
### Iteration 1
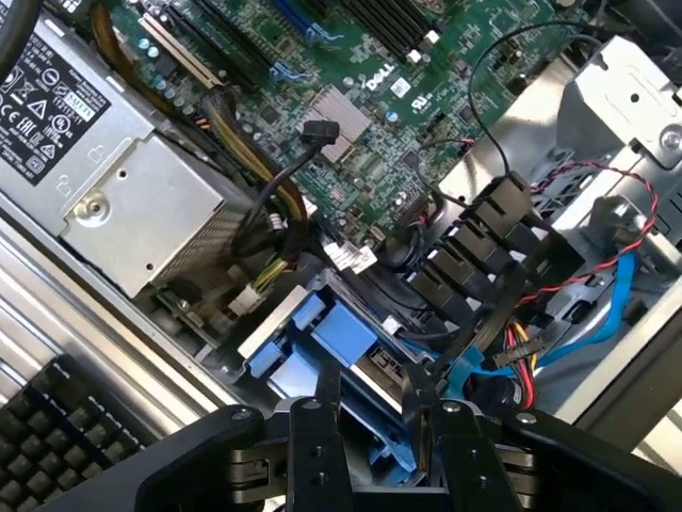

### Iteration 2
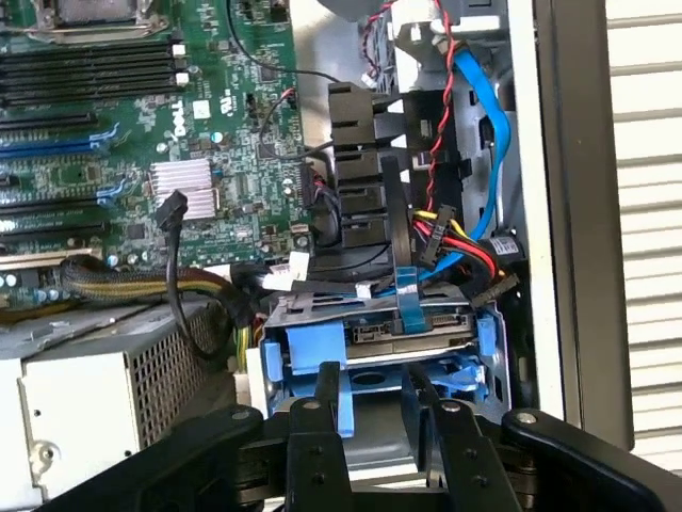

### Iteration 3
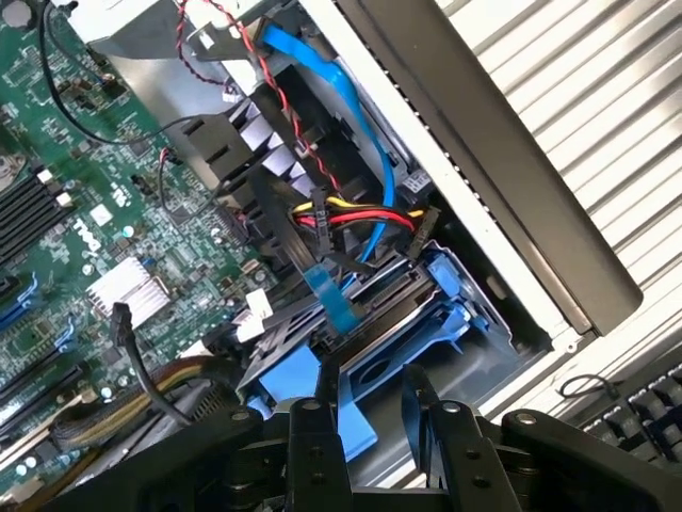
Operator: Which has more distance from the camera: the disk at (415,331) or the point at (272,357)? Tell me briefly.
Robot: The disk at (415,331), it's more distant.
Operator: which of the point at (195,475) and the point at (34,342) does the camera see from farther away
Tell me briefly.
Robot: The point at (34,342) lies farther out.
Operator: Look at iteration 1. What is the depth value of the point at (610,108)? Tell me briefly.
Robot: 26.4 centimeters.
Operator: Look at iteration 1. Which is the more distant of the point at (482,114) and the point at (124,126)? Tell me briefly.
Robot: The point at (482,114), by depth.
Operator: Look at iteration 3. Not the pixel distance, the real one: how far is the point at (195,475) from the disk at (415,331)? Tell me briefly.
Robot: Somewhere around 16.5 centimeters.
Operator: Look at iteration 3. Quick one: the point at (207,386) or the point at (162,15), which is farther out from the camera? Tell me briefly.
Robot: I think the point at (207,386).
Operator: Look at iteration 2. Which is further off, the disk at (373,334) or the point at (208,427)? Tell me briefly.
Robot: The disk at (373,334) is the farther one.
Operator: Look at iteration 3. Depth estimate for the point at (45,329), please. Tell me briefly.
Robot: 31.7 centimeters or so.
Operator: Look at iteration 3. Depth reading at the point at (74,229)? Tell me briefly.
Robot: Maybe 31.5 centimeters.
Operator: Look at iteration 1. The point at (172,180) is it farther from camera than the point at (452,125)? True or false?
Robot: False
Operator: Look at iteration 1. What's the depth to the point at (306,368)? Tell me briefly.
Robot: I'd say 20.5 centimeters.
